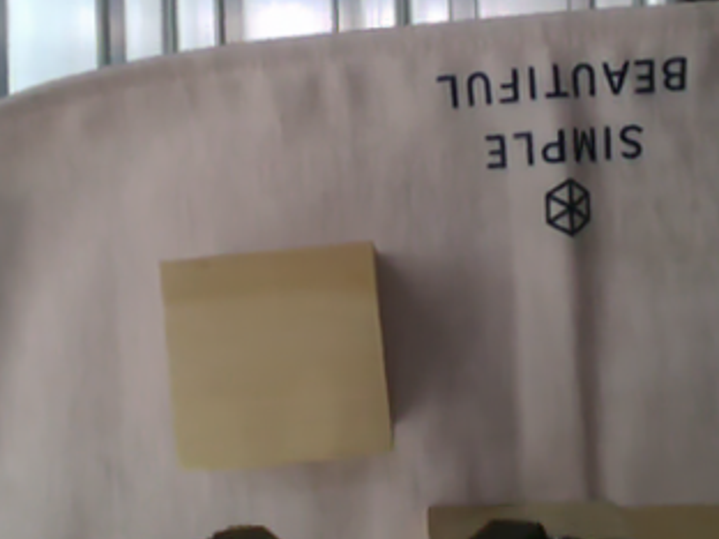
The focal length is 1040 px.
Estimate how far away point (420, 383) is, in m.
0.345
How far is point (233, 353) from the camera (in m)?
0.289
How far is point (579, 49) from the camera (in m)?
0.341
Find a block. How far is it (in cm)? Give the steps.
Position in the image: (279, 395)
Endpoints: (168, 368), (381, 348)
Apparent size = √((381 - 168)² + (368 - 348)²) = 214 px
True size ≈ 6.0 cm
Distance from the camera = focal length · true size / apparent size = 1040 · 6.0 / 214 = 29.2 cm
